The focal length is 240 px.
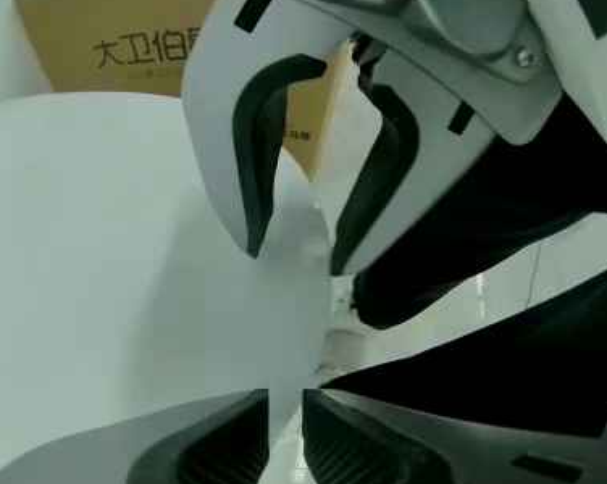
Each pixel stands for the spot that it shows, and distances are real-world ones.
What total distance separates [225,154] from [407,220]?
9.5 centimetres

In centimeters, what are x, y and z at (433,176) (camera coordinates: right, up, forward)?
(6.2, 3.2, 11.0)

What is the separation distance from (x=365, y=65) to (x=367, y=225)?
0.252ft

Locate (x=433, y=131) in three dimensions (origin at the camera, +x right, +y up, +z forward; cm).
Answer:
(5.7, 5.0, 9.9)

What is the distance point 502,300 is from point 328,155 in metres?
1.008

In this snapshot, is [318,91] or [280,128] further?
[318,91]

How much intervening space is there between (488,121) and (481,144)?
0.036 feet

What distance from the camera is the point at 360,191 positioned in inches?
5.34

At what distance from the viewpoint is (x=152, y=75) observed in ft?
1.578

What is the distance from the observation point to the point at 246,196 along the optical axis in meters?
0.119

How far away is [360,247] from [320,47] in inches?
3.71

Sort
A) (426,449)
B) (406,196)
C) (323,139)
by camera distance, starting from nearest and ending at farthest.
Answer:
(426,449) < (406,196) < (323,139)

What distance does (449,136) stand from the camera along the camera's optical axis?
3.89 inches

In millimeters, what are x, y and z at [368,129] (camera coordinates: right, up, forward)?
(283, 487, 1015)

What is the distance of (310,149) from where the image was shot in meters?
0.705

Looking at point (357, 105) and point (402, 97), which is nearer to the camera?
point (402, 97)

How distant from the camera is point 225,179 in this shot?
11.5 cm

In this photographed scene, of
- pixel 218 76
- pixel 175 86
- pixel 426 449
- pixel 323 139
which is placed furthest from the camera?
pixel 323 139

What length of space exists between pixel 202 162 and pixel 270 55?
5.7 cm

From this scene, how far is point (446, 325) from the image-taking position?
2.716ft

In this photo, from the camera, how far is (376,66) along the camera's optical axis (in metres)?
0.087

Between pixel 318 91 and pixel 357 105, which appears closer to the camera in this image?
pixel 318 91

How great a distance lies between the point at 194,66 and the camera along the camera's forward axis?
0.291 feet
